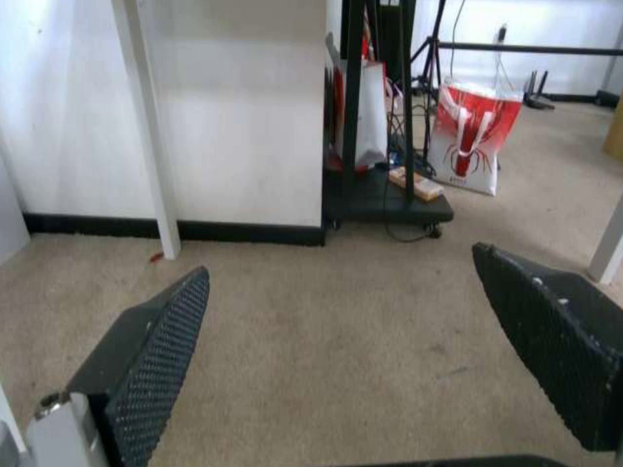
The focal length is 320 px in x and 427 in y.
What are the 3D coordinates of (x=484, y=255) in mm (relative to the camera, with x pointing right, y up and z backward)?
(59, -6, -107)

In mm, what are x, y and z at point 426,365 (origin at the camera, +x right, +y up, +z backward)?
(235, -203, -643)

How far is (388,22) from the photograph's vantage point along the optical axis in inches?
97.87

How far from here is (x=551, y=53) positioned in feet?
7.985

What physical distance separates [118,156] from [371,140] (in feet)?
2.475

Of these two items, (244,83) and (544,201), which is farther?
(544,201)

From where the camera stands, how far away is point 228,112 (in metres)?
0.819

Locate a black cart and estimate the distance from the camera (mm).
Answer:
(384,194), 1039 mm

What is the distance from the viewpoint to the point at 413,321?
73.4 centimetres

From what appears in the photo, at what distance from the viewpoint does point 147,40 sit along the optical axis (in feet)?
2.499

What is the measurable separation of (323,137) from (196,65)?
339mm

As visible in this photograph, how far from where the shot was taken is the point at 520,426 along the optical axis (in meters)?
0.547

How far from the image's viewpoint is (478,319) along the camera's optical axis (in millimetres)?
743

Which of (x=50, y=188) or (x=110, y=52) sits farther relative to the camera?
(x=50, y=188)

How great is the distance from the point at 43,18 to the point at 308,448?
0.935 metres

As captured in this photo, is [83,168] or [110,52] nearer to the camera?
[110,52]

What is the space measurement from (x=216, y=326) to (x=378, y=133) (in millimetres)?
684

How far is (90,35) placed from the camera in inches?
30.13
